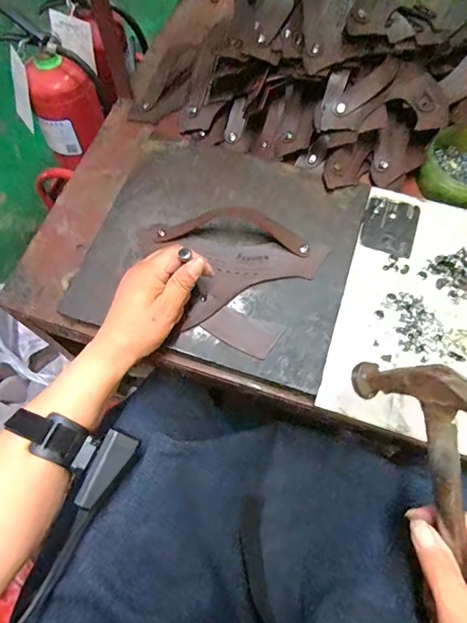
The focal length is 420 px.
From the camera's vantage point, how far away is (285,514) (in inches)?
19.58

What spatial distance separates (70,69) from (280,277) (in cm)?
62.0

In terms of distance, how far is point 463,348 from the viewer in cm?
45.0

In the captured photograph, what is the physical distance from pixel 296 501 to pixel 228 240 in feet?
1.04

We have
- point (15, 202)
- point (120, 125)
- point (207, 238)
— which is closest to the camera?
point (207, 238)

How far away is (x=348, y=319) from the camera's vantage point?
0.47m

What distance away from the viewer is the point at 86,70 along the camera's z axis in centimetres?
81.3

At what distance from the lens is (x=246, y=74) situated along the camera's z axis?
53.7 centimetres

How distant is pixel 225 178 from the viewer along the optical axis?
553 millimetres

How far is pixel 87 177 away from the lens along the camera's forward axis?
1.855ft

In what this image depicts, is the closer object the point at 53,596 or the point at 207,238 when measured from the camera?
the point at 53,596

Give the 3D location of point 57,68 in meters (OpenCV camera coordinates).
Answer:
(-0.319, -0.440, 0.766)

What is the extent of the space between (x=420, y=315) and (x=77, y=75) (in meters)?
0.75

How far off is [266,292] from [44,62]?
2.038 feet

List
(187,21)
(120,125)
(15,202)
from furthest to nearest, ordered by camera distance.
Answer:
(15,202) > (187,21) > (120,125)

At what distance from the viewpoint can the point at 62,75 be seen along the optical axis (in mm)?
778

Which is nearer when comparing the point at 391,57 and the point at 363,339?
the point at 363,339

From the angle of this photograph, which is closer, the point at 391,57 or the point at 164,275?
the point at 164,275

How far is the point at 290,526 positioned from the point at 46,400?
1.015ft

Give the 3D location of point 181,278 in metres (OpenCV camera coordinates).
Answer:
(-0.050, -0.031, 0.404)

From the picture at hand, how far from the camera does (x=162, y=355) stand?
0.46 metres

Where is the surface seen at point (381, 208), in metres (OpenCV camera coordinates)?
(0.183, -0.127, 0.520)

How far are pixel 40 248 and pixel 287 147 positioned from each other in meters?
0.34
